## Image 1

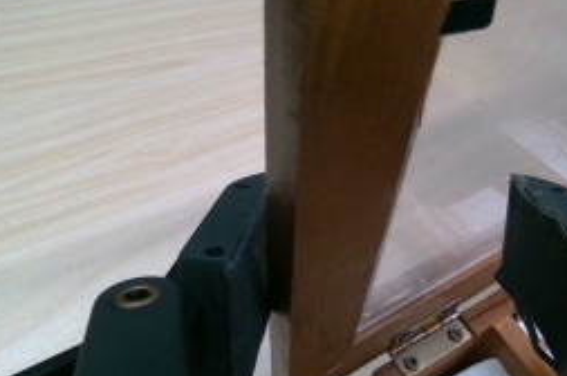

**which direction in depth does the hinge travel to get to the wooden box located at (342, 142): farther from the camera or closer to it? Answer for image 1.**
Closer.

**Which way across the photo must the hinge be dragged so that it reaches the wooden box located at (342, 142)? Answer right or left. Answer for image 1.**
Left.

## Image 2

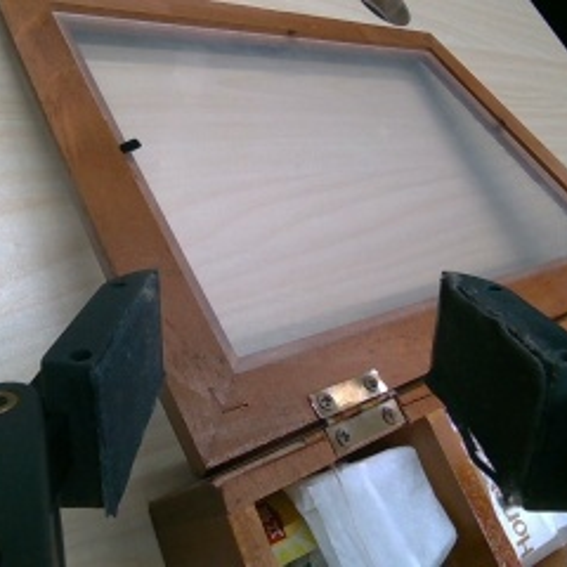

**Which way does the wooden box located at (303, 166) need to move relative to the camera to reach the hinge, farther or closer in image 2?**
Closer.

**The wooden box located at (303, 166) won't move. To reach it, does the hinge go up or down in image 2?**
Up.

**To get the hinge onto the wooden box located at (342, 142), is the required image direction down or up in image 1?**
Up.

